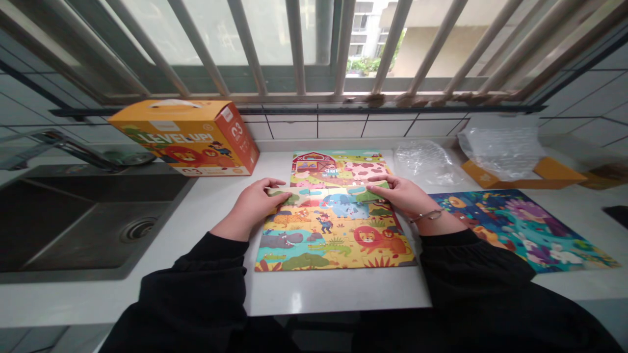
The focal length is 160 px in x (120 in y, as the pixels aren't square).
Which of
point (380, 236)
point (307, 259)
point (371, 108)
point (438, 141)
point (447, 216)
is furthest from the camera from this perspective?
point (438, 141)

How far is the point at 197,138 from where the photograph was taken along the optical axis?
0.331 meters

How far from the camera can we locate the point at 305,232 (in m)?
0.343

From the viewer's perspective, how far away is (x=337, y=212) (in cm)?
38.1

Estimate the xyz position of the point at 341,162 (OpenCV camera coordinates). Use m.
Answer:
(0.074, -0.066, 0.521)

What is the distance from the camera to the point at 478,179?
0.447m

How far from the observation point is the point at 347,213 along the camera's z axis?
379 mm

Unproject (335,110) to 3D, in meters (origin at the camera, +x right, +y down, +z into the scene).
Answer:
(0.047, -0.249, 0.443)

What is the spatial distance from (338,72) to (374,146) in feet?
1.033

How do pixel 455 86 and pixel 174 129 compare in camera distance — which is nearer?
pixel 174 129

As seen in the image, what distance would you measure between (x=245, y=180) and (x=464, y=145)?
0.641m

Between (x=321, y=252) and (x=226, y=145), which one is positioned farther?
(x=226, y=145)

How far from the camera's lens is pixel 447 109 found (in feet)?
1.485

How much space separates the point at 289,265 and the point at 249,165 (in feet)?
1.143

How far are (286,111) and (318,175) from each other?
10.07 inches

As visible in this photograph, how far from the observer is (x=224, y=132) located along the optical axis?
32.8 cm

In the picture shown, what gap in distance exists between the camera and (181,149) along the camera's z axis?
1.172 ft

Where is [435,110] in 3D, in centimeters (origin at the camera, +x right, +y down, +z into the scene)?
(33.7, -26.0, 45.6)

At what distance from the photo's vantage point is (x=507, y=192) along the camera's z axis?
42.8cm

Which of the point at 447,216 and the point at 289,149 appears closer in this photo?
the point at 447,216

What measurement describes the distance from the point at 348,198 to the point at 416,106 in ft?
1.287

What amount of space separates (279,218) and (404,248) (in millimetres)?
278

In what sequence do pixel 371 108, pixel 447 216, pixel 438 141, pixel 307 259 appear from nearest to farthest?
pixel 447 216 → pixel 307 259 → pixel 371 108 → pixel 438 141
